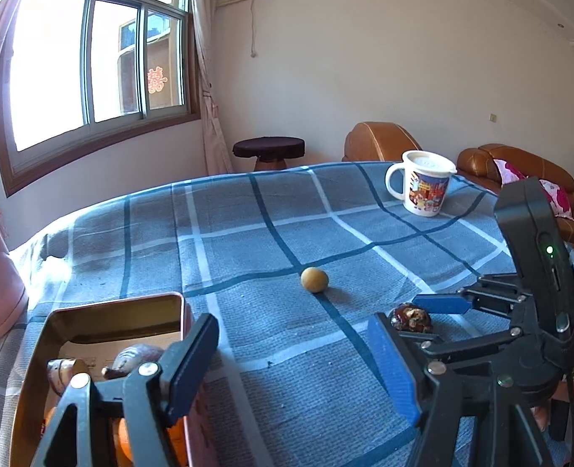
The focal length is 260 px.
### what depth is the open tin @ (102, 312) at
0.17 m

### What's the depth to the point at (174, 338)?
0.20 m

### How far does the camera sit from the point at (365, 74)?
1.98 m

